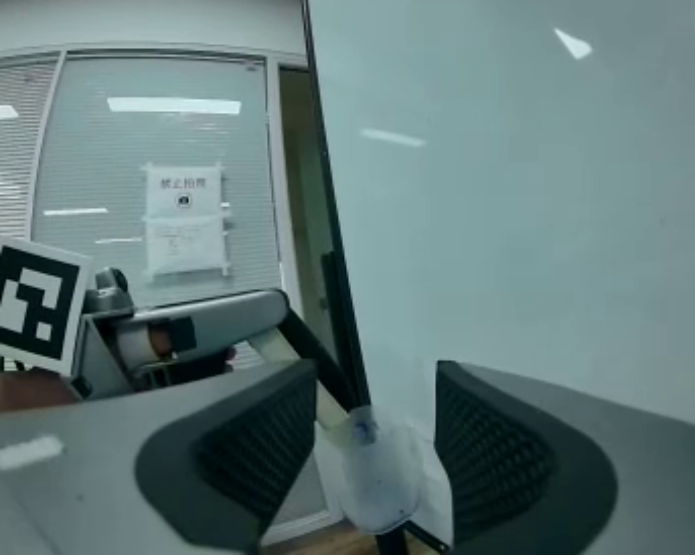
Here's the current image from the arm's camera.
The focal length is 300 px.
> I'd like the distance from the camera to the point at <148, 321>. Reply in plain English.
The point at <148, 321> lies at roughly 16.4 centimetres from the camera.
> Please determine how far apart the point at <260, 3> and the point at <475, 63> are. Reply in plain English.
The distance from the point at <260, 3> to the point at <475, 63> is 197.6 centimetres.
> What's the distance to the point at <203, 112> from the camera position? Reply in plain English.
From the viewpoint of this photo, the point at <203, 112> is 122.9 centimetres away.
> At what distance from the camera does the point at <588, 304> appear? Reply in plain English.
The range from the camera to the point at <588, 304> is 12.5 centimetres.
